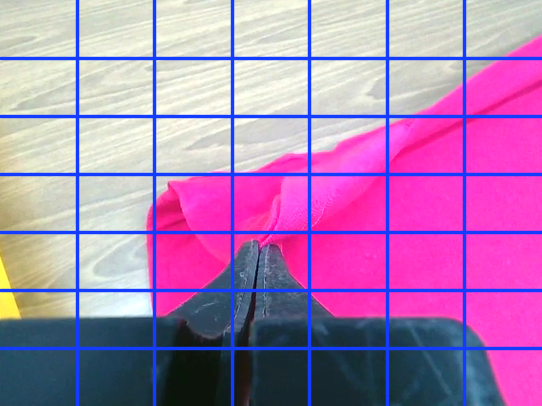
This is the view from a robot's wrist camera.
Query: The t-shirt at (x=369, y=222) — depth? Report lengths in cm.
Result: About 33.0 centimeters
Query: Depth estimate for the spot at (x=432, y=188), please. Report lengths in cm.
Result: About 34.8 centimeters
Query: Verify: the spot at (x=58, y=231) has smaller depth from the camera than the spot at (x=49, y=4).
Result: Yes
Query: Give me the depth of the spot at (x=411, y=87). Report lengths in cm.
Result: About 38.9 centimeters
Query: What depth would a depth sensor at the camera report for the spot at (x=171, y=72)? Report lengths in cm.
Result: About 36.2 centimeters
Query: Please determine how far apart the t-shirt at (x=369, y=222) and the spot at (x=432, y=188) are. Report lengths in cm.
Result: About 7.5 centimeters
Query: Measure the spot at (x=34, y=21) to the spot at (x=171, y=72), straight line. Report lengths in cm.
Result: About 14.3 centimeters
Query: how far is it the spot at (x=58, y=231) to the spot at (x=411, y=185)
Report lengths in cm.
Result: About 30.8 centimeters
